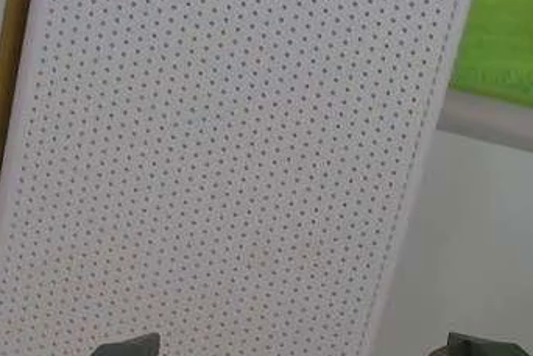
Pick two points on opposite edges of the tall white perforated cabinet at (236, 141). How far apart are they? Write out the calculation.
Real size ≈ 53.6 cm
Edge pixels: (16, 102), (421, 174)
Size in pixels = sqrt((421 - 16)^2 + (174 - 102)^2) = 411 px
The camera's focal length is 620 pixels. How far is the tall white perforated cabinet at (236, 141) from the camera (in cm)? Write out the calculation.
Distance from the camera = focal length * real size / size in pixels = 620 * 53.6 / 411 = 80.9 cm
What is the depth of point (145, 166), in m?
0.808
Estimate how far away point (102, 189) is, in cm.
81.5
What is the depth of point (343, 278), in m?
0.820
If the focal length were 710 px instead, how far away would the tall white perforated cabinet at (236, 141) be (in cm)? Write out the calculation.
Distance from the camera = focal length * real size / size in pixels = 710 * 53.6 / 411 = 92.6 cm
